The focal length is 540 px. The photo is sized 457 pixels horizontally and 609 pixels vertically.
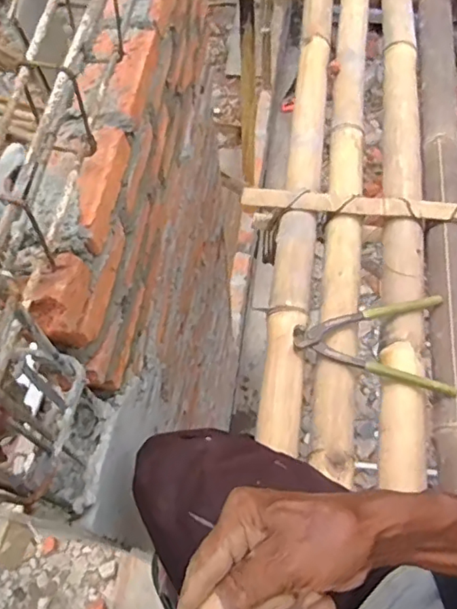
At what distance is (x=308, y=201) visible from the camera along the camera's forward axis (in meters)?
0.866

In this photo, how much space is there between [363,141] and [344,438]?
526mm

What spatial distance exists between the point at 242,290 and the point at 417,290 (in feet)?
6.962

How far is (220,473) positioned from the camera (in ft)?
2.052

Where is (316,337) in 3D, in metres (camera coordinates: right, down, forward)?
(0.124, 0.045, 0.752)

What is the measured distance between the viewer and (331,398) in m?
0.722

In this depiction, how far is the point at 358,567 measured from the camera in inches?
12.62

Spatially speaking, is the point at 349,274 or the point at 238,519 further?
the point at 349,274

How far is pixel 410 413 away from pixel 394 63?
2.340 ft

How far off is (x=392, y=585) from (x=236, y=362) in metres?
2.363

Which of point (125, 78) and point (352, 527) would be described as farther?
point (125, 78)

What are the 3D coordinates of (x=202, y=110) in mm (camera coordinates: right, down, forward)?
(-58, -423, 1168)

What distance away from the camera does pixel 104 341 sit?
0.646 m

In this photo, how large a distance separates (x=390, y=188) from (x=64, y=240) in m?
0.560

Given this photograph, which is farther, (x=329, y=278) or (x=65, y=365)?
(x=329, y=278)

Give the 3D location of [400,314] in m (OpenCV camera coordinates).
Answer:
(0.248, 0.014, 0.772)

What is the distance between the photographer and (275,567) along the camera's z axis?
0.311m

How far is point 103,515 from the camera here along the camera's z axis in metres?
0.699

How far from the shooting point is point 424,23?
1.140 meters

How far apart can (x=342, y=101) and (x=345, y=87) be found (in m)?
0.031

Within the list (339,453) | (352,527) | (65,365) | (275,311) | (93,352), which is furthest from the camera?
(275,311)

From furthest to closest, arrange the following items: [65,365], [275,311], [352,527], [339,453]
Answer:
[275,311]
[339,453]
[65,365]
[352,527]

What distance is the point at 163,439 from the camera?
703 mm
